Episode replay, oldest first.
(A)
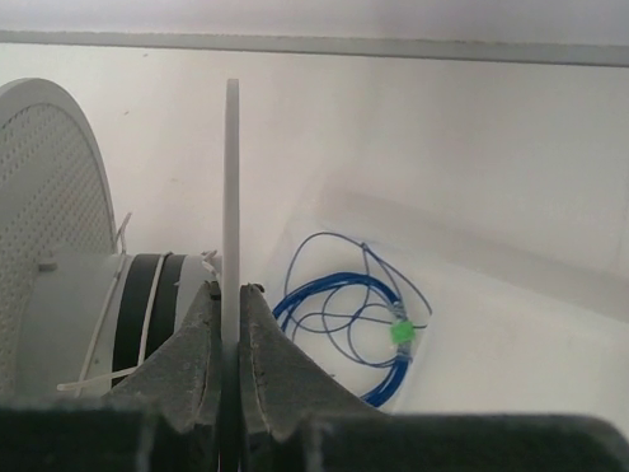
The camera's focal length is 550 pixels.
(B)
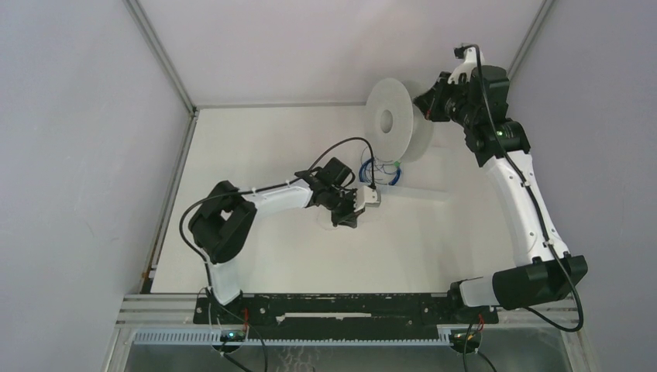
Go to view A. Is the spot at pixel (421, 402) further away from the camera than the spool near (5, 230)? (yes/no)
yes
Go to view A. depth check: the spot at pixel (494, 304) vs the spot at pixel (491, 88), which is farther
the spot at pixel (491, 88)
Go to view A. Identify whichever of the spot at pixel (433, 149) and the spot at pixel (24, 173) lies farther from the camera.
the spot at pixel (433, 149)
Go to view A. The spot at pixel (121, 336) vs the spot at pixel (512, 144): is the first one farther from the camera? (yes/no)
no
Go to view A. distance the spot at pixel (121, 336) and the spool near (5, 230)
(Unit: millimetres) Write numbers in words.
forty-three millimetres
